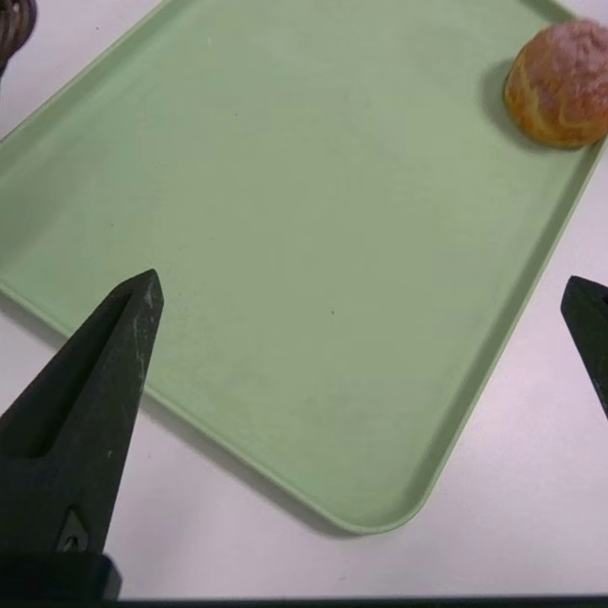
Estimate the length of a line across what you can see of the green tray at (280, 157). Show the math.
Actual size: about 27.1 cm
Edges: (121, 39), (518, 314)
Size in the image = sqrt((518 - 121)^2 + (314 - 39)^2) = 483 px
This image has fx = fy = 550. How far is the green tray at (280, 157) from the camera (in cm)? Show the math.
Distance = focal length * actual size / size in the image = 550 * 27.1 / 483 = 30.9 cm
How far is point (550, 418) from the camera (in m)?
0.300
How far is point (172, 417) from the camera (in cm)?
25.7
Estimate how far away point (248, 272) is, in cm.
28.5
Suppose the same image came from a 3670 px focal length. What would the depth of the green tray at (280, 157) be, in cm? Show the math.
Distance = focal length * actual size / size in the image = 3670 * 27.1 / 483 = 205.9 cm
